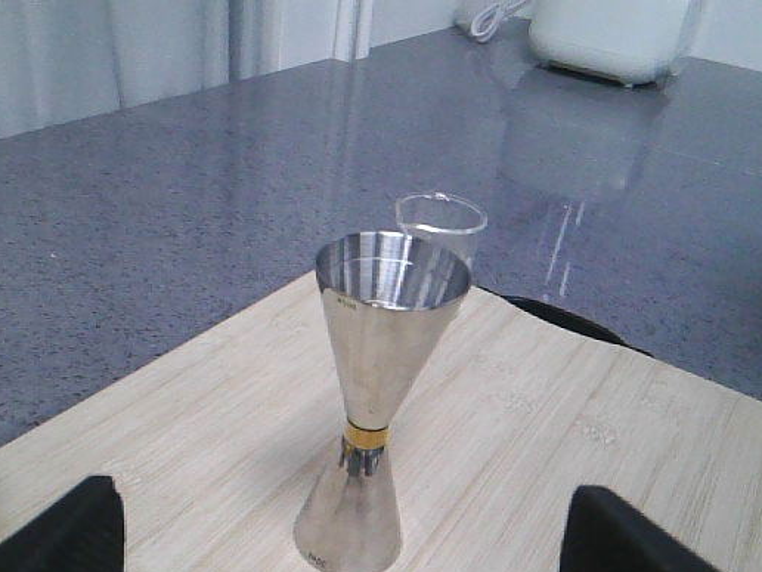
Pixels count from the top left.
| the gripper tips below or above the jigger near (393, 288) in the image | below |
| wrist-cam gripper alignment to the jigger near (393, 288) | right by 1.6 centimetres and up by 0.1 centimetres |
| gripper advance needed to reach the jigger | 12.6 centimetres |
